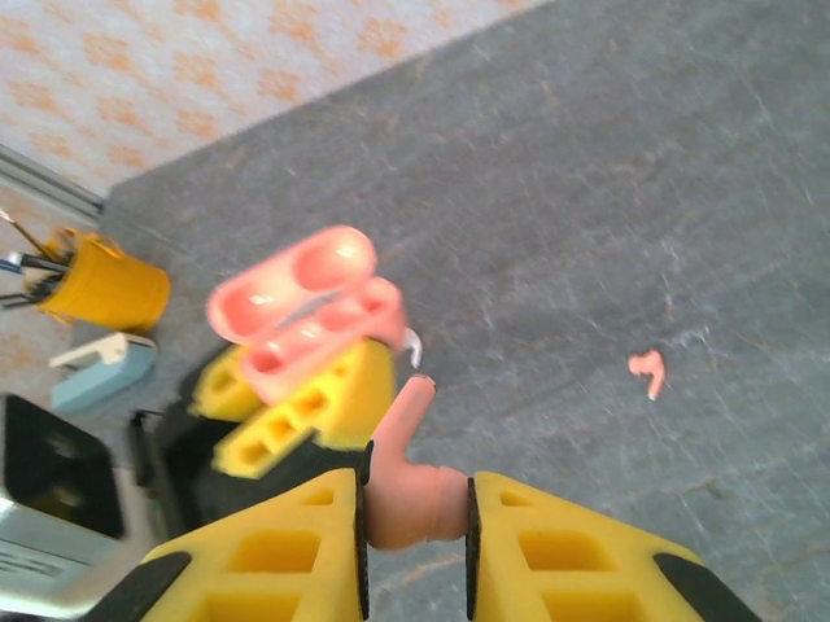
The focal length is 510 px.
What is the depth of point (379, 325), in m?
0.177
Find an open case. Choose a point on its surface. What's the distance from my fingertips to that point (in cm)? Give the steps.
Where the fingertips would meet: at (422, 497), depth ≈ 9.3 cm
Open case: at (313, 319), depth ≈ 17.9 cm
Ahead = object depth − fingertip depth = 17.9 − 9.3 = 8.6 cm
Right of the fingertips ≈ -3.8 cm
Down from the fingertips ≈ -3.1 cm
Straight-line distance = √(ahead² + right² + down²) = √(8.6² + (-3.8)² + (-3.1)²) = 9.9 cm
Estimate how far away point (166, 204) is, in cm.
70.2
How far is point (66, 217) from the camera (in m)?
0.796
